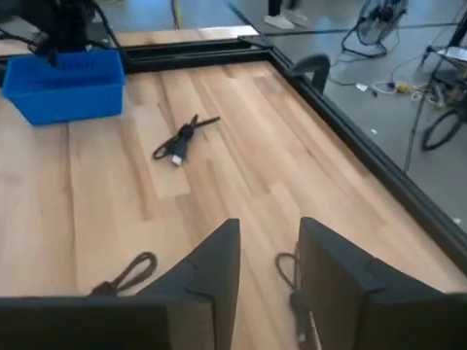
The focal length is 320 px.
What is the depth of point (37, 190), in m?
0.370
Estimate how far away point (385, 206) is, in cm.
40.7
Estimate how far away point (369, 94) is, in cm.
231.3
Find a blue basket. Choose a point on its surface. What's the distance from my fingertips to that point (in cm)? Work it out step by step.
Where the fingertips would meet: pixel (273, 231), depth ≈ 10.9 cm
Blue basket: pixel (71, 91), depth ≈ 42.2 cm
Ahead = object depth − fingertip depth = 42.2 − 10.9 = 31.3 cm
Right of the fingertips ≈ -24.1 cm
Down from the fingertips ≈ -13.4 cm
Total distance = √(ahead² + right² + down²) = √(31.3² + (-24.1)² + (-13.4)²) = 41.7 cm
